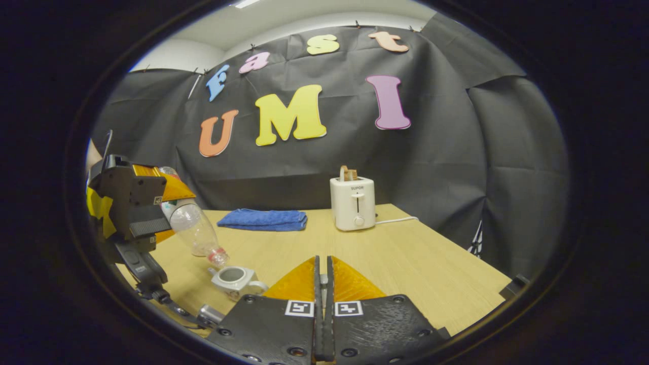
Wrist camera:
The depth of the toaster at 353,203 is 47.4 centimetres.
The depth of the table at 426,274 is 23.2 centimetres.
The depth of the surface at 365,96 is 57.9 centimetres.
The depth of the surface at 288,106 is 69.1 centimetres.
